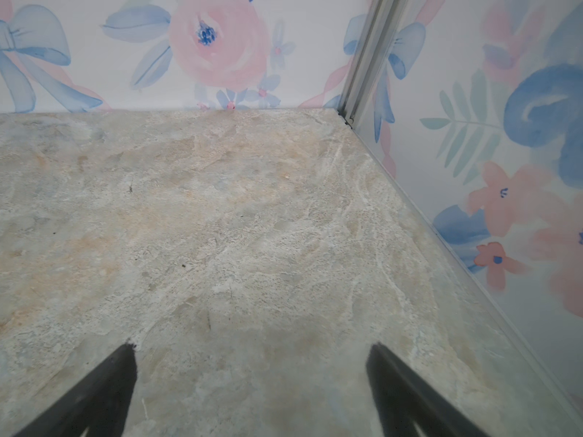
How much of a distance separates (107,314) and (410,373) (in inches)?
7.60

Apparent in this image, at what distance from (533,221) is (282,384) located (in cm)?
27.2

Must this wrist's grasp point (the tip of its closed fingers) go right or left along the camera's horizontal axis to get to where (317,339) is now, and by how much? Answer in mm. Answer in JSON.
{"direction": "right", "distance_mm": 33}

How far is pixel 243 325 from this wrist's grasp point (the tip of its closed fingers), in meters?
0.097

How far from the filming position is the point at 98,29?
0.939 feet

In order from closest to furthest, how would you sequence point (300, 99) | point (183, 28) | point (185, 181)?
point (185, 181), point (183, 28), point (300, 99)

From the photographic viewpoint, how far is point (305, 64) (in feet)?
1.356

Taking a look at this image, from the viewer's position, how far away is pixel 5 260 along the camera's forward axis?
0.170 m

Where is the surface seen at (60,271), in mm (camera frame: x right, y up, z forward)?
(-189, -41, 175)

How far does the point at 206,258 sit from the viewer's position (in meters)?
0.211

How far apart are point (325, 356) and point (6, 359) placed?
0.708 feet

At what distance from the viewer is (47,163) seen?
0.241 m

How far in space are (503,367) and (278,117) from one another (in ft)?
1.162

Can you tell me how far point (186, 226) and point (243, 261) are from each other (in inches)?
2.61

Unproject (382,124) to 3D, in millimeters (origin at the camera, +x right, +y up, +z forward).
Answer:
(144, 144, 426)

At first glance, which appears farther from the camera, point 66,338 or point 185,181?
point 185,181

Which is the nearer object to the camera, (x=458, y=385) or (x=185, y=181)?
(x=458, y=385)

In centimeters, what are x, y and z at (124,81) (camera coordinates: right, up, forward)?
(-25.1, 19.4, 33.4)

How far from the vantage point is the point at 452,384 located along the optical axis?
0.633 feet

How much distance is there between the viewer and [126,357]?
7.9cm

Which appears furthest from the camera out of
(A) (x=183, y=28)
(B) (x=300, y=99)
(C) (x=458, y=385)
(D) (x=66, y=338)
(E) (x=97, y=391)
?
(B) (x=300, y=99)

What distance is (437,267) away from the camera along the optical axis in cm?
25.7

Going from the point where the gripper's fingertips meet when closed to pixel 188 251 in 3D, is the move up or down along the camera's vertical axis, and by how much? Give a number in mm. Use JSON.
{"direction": "up", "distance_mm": 22}

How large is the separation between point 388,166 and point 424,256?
0.201 m

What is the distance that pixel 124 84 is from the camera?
0.337m

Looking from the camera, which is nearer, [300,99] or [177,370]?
[177,370]

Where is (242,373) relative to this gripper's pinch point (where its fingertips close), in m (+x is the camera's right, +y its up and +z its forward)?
(-0.019, -0.049, 0.071)
